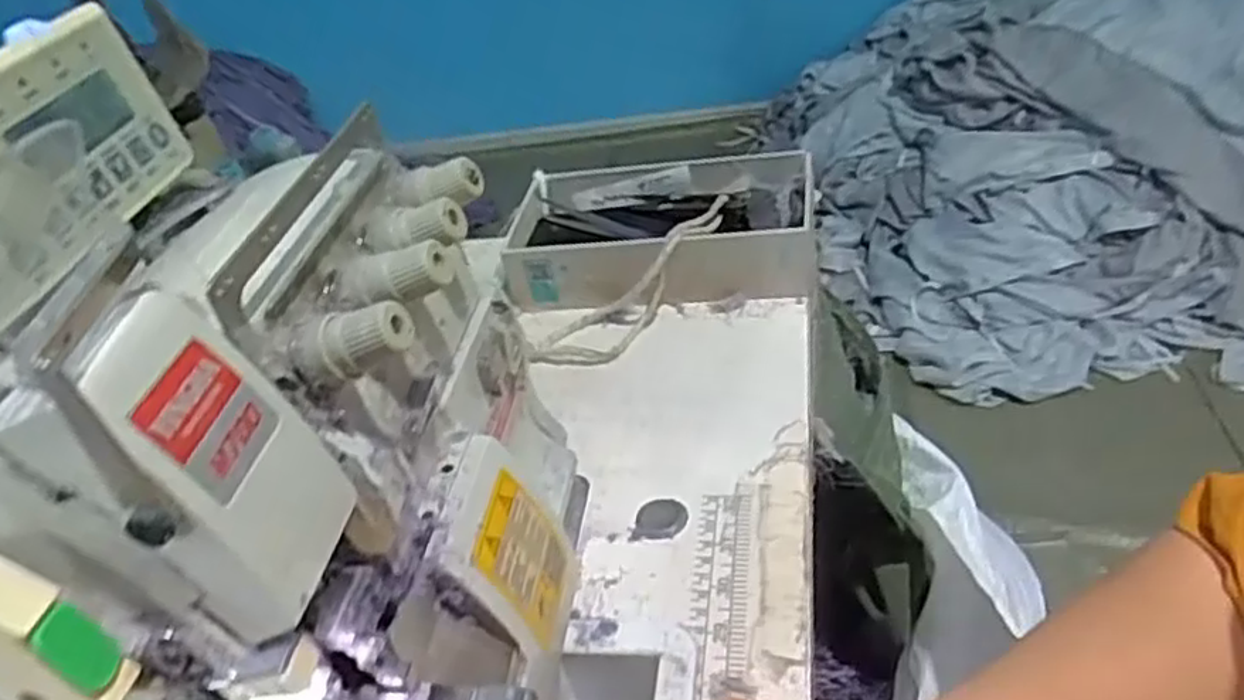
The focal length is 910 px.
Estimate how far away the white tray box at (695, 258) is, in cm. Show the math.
Edge pixels: (505, 240), (814, 226)
Real span ≈ 22.0 cm
Span in pixels = √((814 − 505)² + (240 − 226)²) = 309 px
Distance = focal length × real span / span in pixels = 910 × 22.0 / 309 = 64.8 cm
